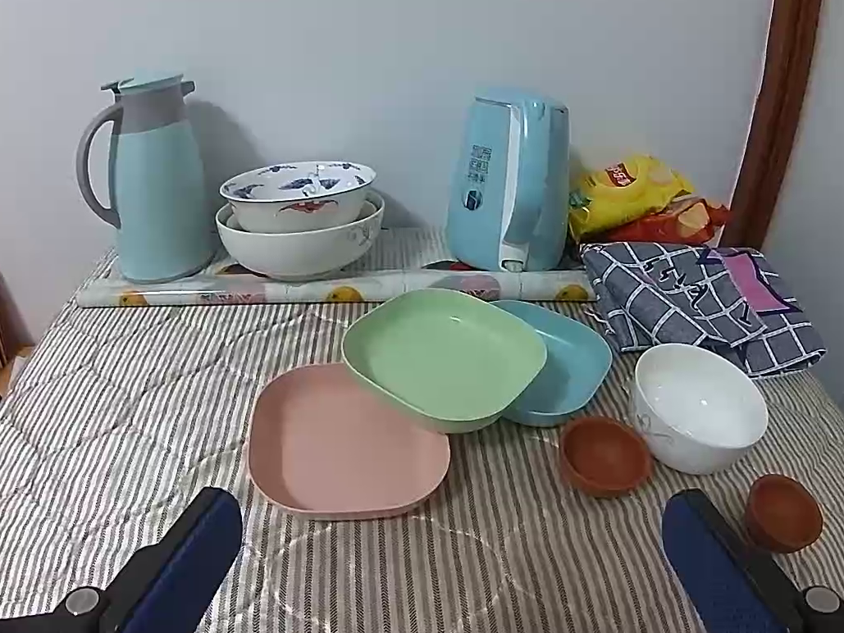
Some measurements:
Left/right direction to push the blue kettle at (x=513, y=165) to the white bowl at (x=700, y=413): right.
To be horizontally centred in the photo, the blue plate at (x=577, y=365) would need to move left.
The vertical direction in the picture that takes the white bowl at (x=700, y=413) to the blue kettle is up.
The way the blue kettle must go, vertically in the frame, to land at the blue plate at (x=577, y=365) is down.
